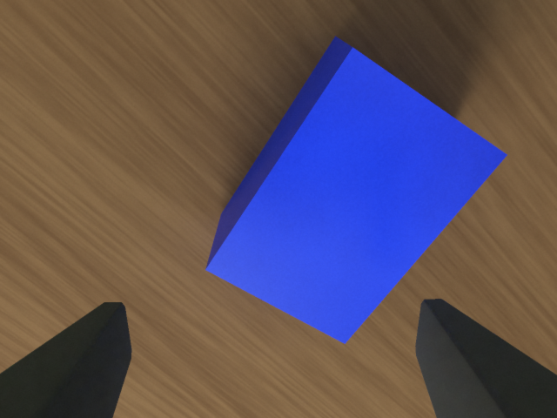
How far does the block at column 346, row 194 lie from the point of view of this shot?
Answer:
The depth is 12.4 cm.
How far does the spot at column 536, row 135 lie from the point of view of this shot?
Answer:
The depth is 15.7 cm.
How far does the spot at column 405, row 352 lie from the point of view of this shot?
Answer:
The depth is 19.3 cm.
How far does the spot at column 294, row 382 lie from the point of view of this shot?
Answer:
The depth is 20.0 cm.
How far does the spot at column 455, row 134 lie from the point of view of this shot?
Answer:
The depth is 11.8 cm.
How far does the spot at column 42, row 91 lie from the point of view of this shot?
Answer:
The depth is 15.2 cm.
